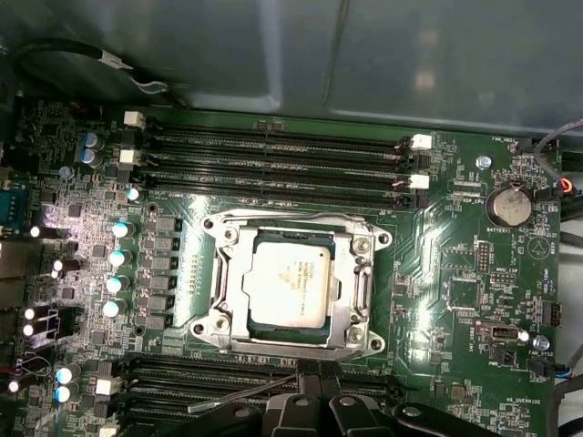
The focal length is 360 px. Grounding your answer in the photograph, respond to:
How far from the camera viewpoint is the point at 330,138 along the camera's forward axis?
0.633 ft

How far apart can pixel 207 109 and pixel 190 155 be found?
29mm

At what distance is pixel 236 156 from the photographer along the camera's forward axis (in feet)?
0.635

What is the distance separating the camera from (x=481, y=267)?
0.633 ft

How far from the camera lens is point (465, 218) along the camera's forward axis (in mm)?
195

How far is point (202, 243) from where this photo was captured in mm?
195

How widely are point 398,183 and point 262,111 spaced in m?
0.083

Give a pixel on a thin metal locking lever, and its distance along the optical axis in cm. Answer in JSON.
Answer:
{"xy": [241, 395], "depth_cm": 17.9}

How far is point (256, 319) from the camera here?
18.4 cm

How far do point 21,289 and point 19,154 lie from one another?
0.071 meters

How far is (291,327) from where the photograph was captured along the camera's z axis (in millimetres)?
184

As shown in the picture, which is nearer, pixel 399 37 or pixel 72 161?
pixel 399 37

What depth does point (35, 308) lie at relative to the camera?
18.4 centimetres

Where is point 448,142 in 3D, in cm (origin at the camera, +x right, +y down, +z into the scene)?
(8.7, -4.5, 19.8)

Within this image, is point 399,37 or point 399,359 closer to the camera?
point 399,37

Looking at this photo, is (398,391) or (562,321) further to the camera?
(562,321)

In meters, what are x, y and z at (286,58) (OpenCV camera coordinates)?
(-0.002, -0.066, 0.144)

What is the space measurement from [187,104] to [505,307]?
20.6 cm

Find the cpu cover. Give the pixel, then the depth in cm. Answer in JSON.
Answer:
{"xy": [361, 289], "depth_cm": 18.6}
